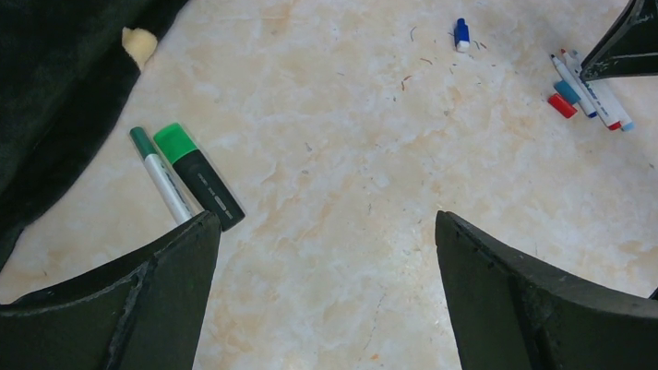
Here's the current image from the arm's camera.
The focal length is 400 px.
Q: From the camera's view, if a tape measure were pulled out from the gripper to reach the blue cap at column 563, row 88, which way would it extend, right or left?
A: right
Q: Which side of the blue cap at column 563, row 88 is the green cap at column 172, row 138 on, right or left?
A: left
Q: Which direction of camera yaw, left or right, would take the green cap at column 172, row 138 farther from the middle of the image?
A: right
